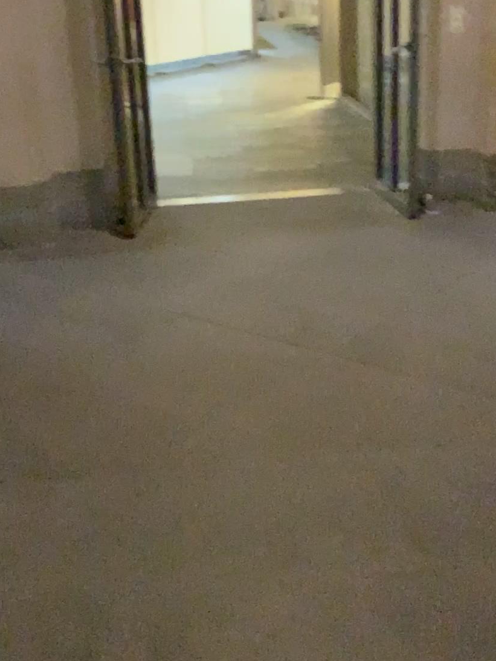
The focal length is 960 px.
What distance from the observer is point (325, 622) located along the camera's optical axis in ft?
7.94

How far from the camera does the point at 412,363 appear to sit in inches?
151

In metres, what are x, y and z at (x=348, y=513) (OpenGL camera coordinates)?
(0.29, -0.53, -2.86)

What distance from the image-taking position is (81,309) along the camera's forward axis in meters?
4.57

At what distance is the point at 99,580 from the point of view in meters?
2.61

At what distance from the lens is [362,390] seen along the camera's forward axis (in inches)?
142

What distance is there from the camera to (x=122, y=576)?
103 inches

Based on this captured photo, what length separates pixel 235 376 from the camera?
12.4 feet

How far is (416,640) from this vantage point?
234 centimetres

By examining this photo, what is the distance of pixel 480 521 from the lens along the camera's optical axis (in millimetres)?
2787

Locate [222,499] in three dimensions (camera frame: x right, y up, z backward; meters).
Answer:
(-0.08, -0.50, -2.95)
